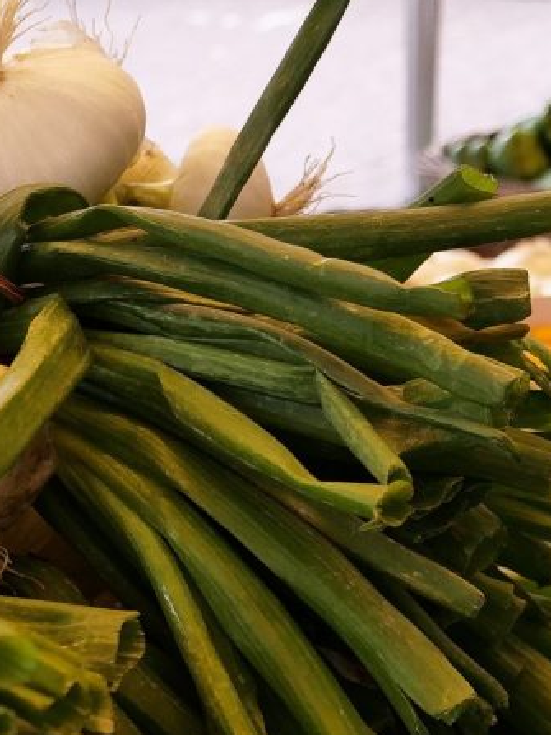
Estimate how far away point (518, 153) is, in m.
1.340
